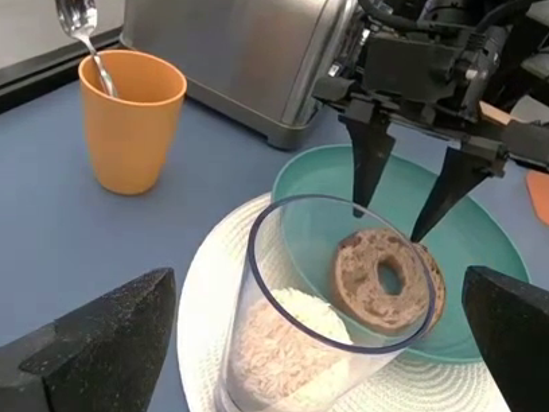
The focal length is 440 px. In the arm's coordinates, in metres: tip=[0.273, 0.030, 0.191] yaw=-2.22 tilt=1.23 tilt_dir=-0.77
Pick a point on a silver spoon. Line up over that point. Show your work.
Silver spoon: at (80, 8)
Spot straight below the gripper: below the image
Error right in the image ≈ -0.144 m
Error up in the image ≈ 0.265 m
Image right, in the arm's axes = (cos(yaw), sin(yaw)) = (cos(-2.22), sin(-2.22)) = (-0.605, -0.797)
Image up, in the arm's axes = (-sin(yaw), cos(yaw)) = (0.797, -0.605)
Move = error right * image right + error up * image up = -0.144 * (-0.605, -0.797) + 0.265 * (0.797, -0.605) = (0.298, -0.046) m
Target = tip + move = (0.273, 0.030) + (0.298, -0.046) = (0.571, -0.016) m
Length of the move = sqrt(0.298^2 + (-0.046)^2) = 0.302 m
Lined up before the move (within 0.02 m)? 0.302 >= 0.02, so no
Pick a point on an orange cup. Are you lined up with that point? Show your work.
Orange cup: at (129, 117)
Spot straight below the gripper: below the image
Error right in the image ≈ -0.092 m
Error up in the image ≈ 0.220 m
Image right, in the arm's axes = (cos(yaw), sin(yaw)) = (cos(-2.22), sin(-2.22)) = (-0.605, -0.797)
Image up, in the arm's axes = (-sin(yaw), cos(yaw)) = (0.797, -0.605)
Move = error right * image right + error up * image up = -0.092 * (-0.605, -0.797) + 0.220 * (0.797, -0.605) = (0.231, -0.060) m
Target = tip + move = (0.273, 0.030) + (0.231, -0.060) = (0.504, -0.030) m
Length of the move = sqrt(0.231^2 + (-0.060)^2) = 0.239 m
Lined up (within 0.02 m)? 0.239 >= 0.02, so no
